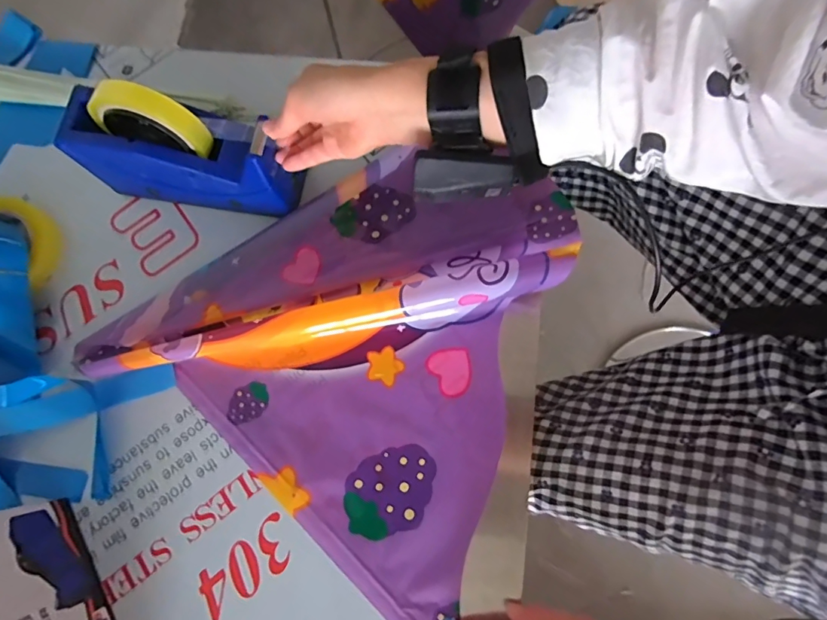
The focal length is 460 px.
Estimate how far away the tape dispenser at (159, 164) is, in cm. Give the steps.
Opposite edges: (58, 128), (303, 188)
True size ≈ 23.9 cm
Size in the image = √((303 − 58)² + (188 − 128)²) = 252 px
Depth = focal length × true size ÷ size in the image = 460 × 23.9 ÷ 252 = 43.6 cm
